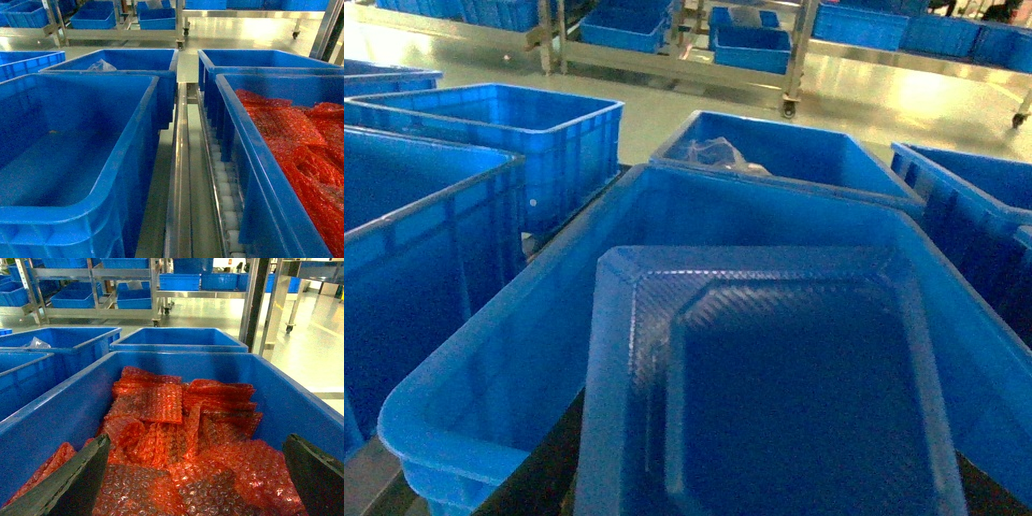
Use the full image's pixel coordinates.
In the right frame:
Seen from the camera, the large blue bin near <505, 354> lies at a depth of 9.1in.
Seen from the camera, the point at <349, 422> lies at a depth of 12.0in.
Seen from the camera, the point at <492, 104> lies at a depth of 37.5in.
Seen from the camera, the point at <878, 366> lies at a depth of 2.5in.
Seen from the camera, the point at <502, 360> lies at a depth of 9.1in.
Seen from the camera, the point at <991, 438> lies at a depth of 11.0in.
